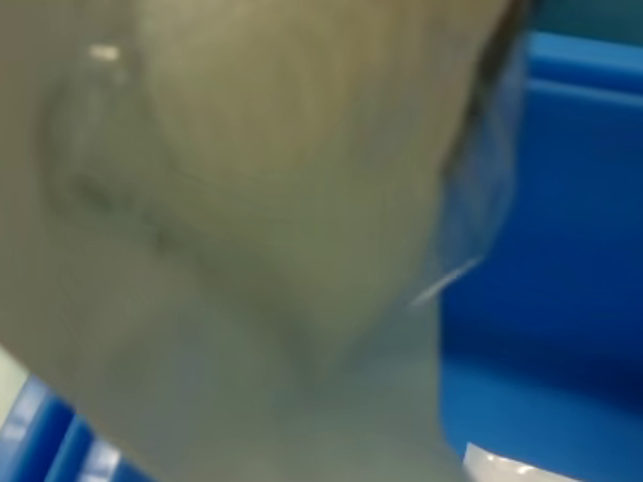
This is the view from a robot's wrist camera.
Which is nearest the camera out of the spot at (53, 448) and the spot at (530, 447)?
The spot at (53, 448)

please estimate depth for the spot at (599, 333)
Around 328 millimeters

What distance is there between the spot at (53, 448) and the spot at (615, 367)?
Around 198 millimeters

How much extra distance from the camera does the spot at (615, 367) have compared with the spot at (620, 58)?
Around 86 millimeters

Say the depth of the spot at (584, 336).
Around 332 millimeters

Judging from the image, how far is the spot at (599, 333) from the spot at (530, 447)?
Around 41 millimeters

So how far away from us is the spot at (591, 326) in this picture?
Around 327 millimeters

